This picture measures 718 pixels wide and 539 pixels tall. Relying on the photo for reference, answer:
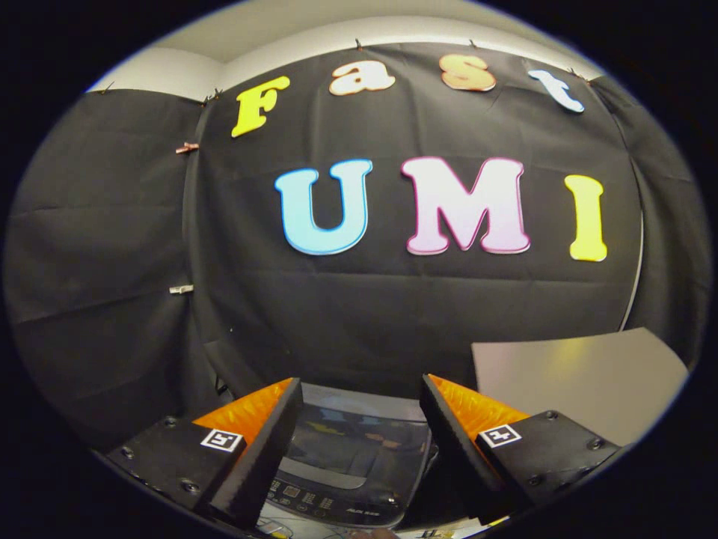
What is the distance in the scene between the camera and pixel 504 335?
1.992ft

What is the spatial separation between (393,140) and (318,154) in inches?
9.55

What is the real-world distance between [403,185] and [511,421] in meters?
0.672

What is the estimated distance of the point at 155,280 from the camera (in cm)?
74.4

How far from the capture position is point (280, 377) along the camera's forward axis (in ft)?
2.839

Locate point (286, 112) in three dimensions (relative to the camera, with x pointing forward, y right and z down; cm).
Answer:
(70.8, -27.4, -67.9)

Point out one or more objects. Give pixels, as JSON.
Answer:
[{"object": "washing machine", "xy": [355, 457]}]

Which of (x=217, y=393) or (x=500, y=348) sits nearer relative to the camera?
(x=500, y=348)

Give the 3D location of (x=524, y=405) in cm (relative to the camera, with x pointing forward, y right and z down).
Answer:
(16.2, 16.4, 15.1)

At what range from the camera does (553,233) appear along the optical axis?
530 millimetres

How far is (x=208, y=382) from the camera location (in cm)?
92.2

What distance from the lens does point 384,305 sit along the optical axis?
705 millimetres

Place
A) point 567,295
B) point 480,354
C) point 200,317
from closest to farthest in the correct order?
point 480,354 < point 567,295 < point 200,317

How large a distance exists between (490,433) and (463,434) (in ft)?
0.045

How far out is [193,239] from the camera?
88.0 centimetres

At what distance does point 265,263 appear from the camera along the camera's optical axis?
802 mm

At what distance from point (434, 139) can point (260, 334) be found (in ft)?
3.169

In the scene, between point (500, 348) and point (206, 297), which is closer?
point (500, 348)
